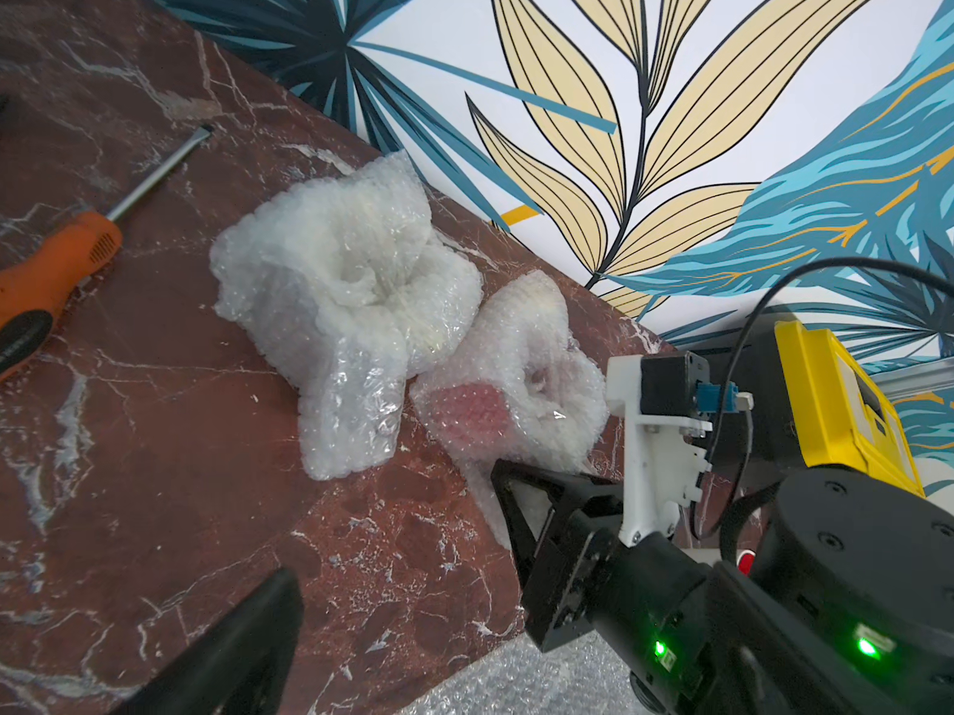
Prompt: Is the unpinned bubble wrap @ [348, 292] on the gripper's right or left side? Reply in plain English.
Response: The unpinned bubble wrap @ [348, 292] lies to the gripper's left.

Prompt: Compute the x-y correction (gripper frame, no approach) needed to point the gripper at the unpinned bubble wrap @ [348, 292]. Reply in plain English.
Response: The alignment correction needed for the unpinned bubble wrap @ [348, 292] in the gripper's frame is 7.2 cm to the left and 2.5 cm up.

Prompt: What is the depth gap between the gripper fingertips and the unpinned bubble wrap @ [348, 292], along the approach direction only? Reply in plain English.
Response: Depth-wise, along the approach, the unpinned bubble wrap @ [348, 292] lies in front of the fingers by 11.9 cm.

